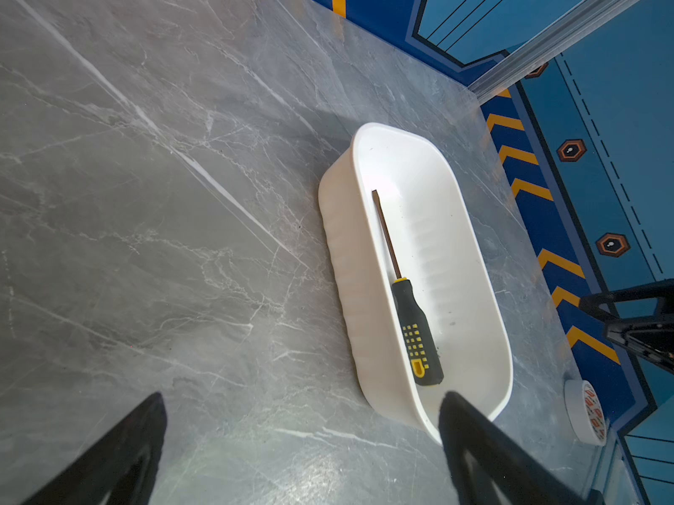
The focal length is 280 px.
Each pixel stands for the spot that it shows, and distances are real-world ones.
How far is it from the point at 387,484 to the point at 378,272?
16.8 centimetres

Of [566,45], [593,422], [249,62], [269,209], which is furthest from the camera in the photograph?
[566,45]

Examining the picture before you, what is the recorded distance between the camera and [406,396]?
0.641 ft

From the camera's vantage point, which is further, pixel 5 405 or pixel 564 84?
pixel 564 84

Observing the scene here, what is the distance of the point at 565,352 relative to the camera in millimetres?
601

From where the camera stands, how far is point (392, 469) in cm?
24.7

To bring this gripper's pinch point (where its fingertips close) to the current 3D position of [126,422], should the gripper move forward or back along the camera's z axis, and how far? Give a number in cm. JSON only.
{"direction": "back", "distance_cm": 2.3}

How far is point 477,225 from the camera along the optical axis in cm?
50.1

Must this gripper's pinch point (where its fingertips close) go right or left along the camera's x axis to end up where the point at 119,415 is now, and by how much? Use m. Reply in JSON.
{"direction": "left", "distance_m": 0.103}

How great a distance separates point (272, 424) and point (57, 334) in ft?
0.44

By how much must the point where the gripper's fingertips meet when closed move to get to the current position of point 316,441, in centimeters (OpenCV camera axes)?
(-0.5, 7.9, 11.3)

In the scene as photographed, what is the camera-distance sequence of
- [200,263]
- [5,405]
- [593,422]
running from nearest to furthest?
[5,405] < [200,263] < [593,422]

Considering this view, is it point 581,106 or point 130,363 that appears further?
point 581,106

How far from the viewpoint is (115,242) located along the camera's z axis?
15.5 centimetres

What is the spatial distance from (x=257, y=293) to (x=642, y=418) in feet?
2.70

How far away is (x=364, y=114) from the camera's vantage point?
36.8 centimetres

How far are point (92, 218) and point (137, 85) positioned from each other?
0.329 feet

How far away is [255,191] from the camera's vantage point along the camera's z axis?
0.23 meters

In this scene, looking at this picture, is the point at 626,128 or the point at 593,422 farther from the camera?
the point at 626,128

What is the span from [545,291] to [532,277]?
0.193 ft

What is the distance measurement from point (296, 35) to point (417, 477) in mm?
441

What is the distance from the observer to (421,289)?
13.52 inches

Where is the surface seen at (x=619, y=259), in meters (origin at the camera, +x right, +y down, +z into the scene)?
(0.553, 0.013, 0.626)

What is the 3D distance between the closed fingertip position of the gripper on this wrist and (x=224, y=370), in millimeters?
106

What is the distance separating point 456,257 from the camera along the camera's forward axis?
0.33 metres

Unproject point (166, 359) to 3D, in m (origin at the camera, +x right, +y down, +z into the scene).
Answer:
(-0.101, 0.059, 0.158)

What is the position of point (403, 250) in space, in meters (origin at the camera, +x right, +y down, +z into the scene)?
(0.075, -0.003, 0.341)
